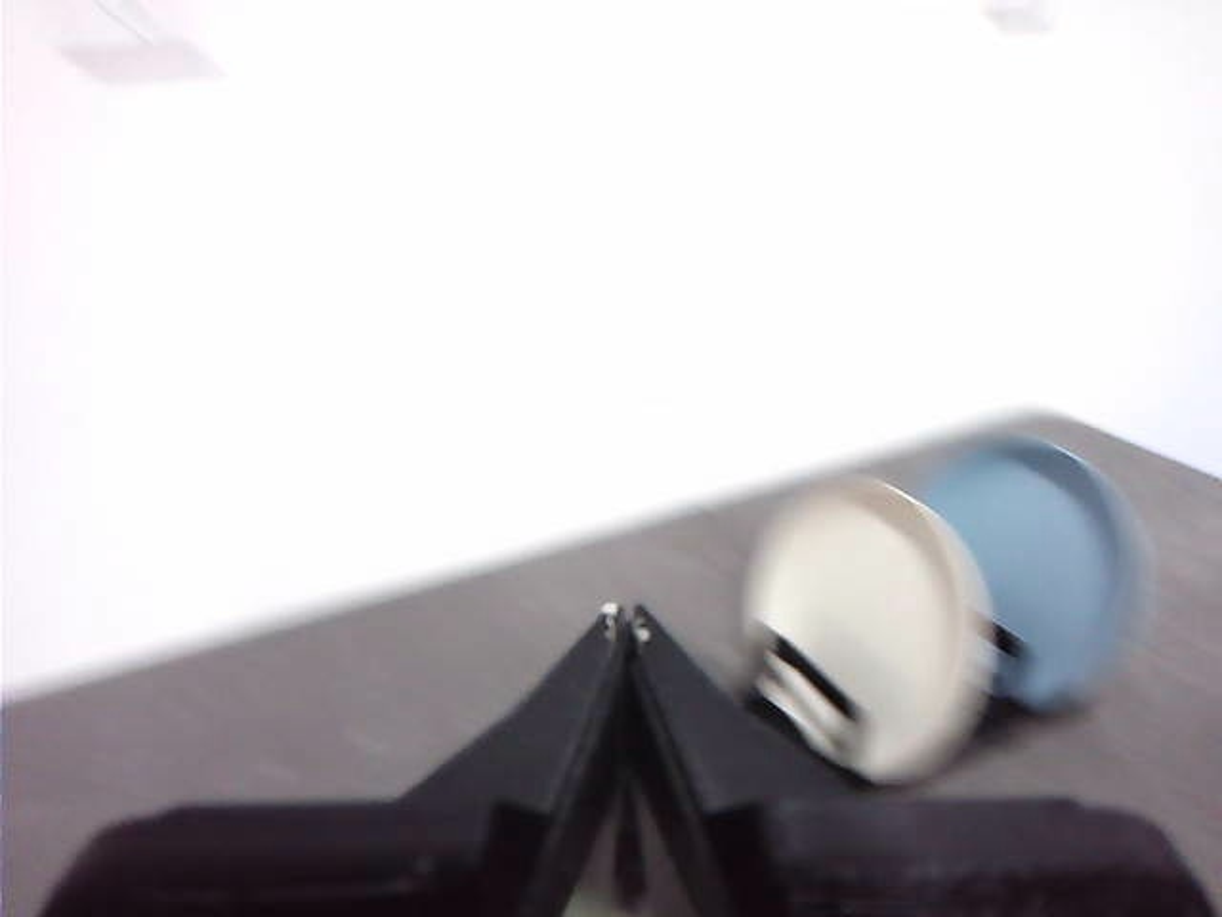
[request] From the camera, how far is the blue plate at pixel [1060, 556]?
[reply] 66.3 cm.
